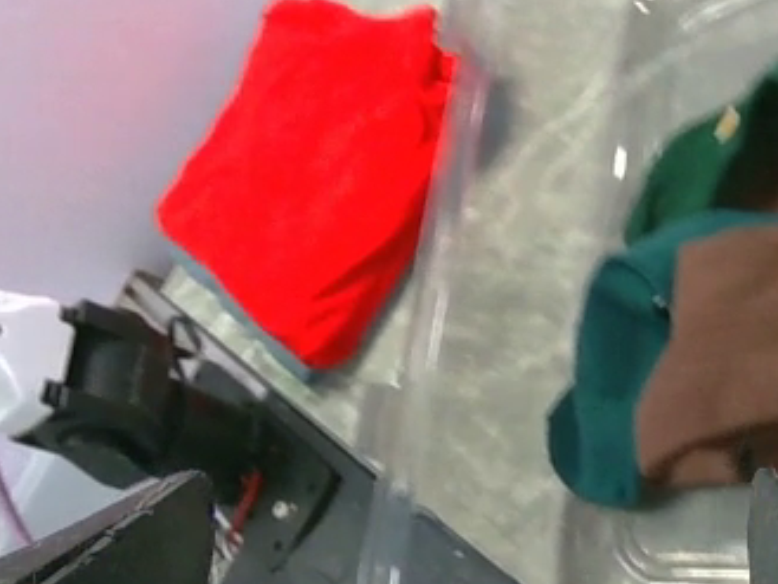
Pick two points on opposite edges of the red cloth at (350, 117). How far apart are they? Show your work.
True size: about 22.2 cm
Opposite edges: (243, 310), (409, 12)
Size in the image = sqrt((409 - 243)^2 + (310 - 12)^2) = 341 px
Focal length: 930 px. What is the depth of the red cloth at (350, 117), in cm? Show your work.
Distance from the camera = focal length * true size / size in the image = 930 * 22.2 / 341 = 60.5 cm
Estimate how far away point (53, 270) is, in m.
0.776
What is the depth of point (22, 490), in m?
0.814
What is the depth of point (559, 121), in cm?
53.8
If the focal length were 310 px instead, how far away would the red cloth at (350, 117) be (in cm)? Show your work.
Distance from the camera = focal length * true size / size in the image = 310 * 22.2 / 341 = 20.2 cm
